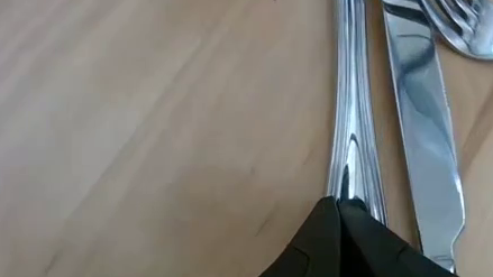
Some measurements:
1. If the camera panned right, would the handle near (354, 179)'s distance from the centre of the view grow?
no
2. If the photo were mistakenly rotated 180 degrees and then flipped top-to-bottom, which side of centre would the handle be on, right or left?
left
